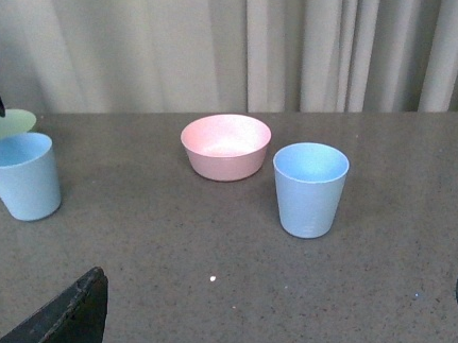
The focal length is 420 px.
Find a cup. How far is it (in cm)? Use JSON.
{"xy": [310, 169], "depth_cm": 47.8}
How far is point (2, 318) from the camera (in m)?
0.38
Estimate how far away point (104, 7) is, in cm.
66.8
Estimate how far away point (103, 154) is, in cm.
62.7
